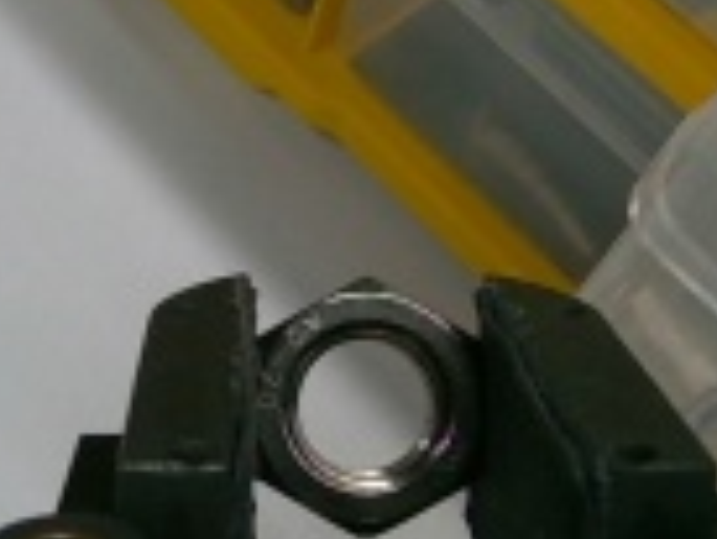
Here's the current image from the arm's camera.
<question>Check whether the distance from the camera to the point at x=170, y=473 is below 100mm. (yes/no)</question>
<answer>yes</answer>
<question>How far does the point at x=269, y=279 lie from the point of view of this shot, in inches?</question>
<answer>13.3in</answer>
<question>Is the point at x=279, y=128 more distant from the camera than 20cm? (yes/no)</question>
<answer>yes</answer>
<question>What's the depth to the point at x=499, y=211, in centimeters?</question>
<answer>33.7cm</answer>
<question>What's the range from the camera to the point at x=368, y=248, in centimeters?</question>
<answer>35.1cm</answer>
